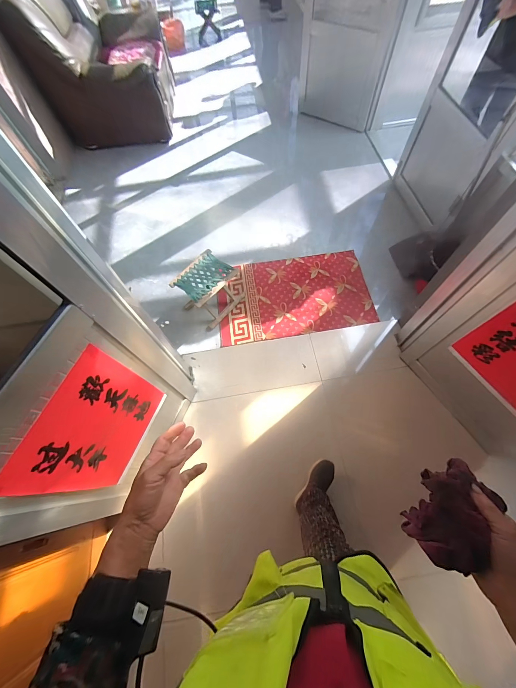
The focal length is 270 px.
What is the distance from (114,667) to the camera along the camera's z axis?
0.912 ft

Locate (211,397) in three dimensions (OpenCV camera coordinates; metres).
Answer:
(-0.231, 0.263, 1.362)

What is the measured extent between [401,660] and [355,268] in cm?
175.0

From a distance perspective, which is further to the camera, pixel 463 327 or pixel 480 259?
pixel 463 327

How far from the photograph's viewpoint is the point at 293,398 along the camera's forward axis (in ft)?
4.493

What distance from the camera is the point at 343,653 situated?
0.216 metres

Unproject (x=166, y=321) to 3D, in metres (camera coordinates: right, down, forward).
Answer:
(-0.540, -0.133, 1.607)

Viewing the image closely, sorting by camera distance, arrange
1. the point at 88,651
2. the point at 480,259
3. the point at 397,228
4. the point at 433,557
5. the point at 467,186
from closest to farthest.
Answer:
the point at 88,651
the point at 433,557
the point at 480,259
the point at 467,186
the point at 397,228

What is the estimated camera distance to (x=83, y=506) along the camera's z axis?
2.570ft

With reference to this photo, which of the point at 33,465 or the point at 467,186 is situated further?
the point at 467,186

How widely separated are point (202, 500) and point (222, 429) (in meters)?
0.298

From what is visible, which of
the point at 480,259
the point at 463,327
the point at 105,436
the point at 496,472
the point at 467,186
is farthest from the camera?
the point at 467,186

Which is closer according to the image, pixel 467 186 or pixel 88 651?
pixel 88 651

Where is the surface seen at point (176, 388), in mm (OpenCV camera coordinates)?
(-351, 190, 1173)

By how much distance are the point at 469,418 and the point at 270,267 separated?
1.328m

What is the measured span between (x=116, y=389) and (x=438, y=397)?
1439 mm

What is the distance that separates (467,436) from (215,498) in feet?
3.993

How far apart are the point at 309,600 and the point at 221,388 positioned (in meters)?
1.146

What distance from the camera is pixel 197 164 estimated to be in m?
2.372

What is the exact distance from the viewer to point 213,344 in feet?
4.995

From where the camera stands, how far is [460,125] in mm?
1463

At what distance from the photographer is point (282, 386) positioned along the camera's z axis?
1393 millimetres

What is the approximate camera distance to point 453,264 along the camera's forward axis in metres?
1.042
